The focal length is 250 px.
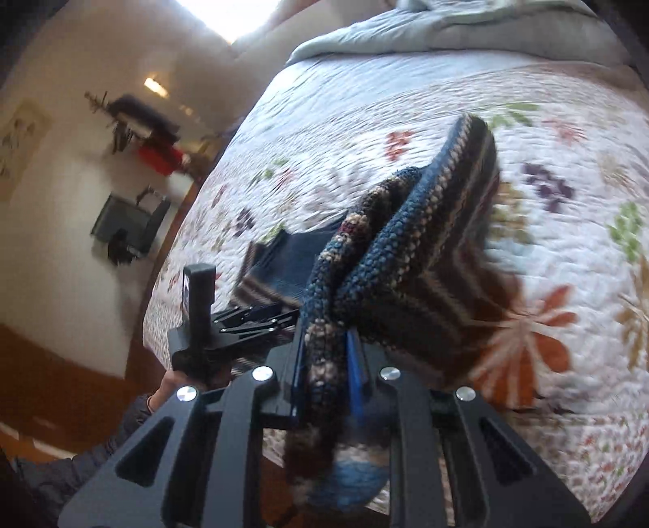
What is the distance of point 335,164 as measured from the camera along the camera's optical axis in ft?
1.636

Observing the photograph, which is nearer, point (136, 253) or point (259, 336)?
point (259, 336)

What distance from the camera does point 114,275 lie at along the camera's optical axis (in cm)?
165.9

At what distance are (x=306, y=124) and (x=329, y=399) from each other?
803 mm

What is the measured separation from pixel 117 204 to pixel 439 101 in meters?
2.411

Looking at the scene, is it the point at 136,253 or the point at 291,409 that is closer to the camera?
the point at 291,409

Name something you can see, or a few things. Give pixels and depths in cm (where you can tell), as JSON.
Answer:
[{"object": "wood floor", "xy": [61, 386]}, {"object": "shelf", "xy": [141, 121], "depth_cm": 136.7}, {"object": "quilt", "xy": [405, 101], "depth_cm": 47.7}, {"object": "sweater", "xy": [425, 252]}]

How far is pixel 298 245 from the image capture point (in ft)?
1.316

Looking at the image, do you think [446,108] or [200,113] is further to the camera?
[200,113]

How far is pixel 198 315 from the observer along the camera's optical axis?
238 millimetres

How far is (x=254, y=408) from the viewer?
0.060m

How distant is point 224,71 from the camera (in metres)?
1.679

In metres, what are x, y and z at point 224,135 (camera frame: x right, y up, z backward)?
(-1.089, 1.403, -2.224)

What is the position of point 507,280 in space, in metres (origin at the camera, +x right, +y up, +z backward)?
(0.197, -0.015, -0.218)

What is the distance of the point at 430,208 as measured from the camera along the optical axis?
106 millimetres

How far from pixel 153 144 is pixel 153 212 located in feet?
2.071

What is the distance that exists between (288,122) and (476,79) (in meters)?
0.660

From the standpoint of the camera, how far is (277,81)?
112.7 centimetres
